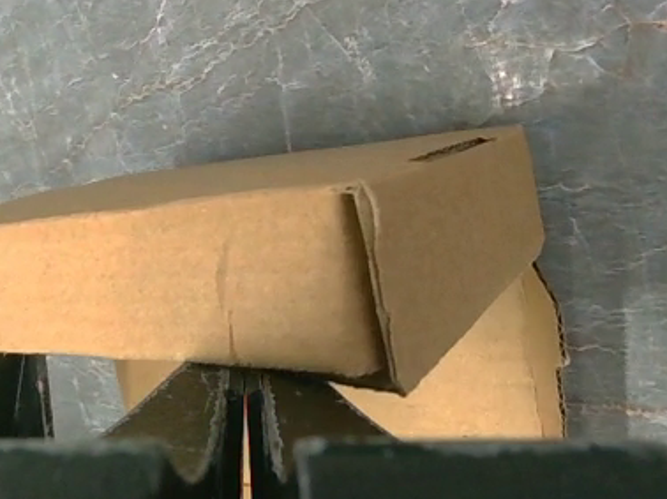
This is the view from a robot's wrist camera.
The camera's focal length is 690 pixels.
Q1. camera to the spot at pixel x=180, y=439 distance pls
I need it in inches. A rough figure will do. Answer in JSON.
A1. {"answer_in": 3}

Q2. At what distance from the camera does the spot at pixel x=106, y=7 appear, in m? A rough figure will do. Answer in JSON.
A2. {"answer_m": 0.23}

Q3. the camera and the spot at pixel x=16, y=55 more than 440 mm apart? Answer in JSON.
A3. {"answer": false}

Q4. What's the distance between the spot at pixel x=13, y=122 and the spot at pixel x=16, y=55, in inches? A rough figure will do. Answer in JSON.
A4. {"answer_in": 1}

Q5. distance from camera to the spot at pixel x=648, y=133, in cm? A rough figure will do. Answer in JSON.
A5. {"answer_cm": 15}

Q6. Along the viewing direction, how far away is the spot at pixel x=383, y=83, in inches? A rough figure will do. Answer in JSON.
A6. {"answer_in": 7}

